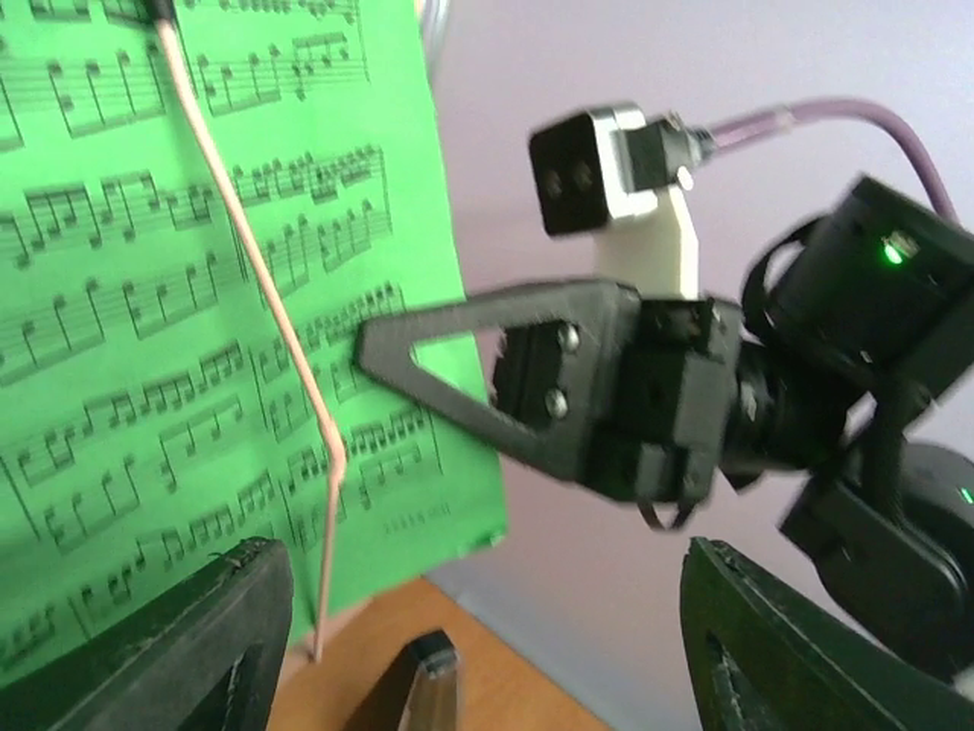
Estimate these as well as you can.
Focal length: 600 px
(1) Moving forward 100 mm along where it's aimed, does the hand stay short of the green sheet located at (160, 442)? (Y/N)
Solution: N.
(2) How far to the side of the end effector does the green sheet lie? A rough figure will do. Tell me briefly.
Solution: Probably 75 mm left.
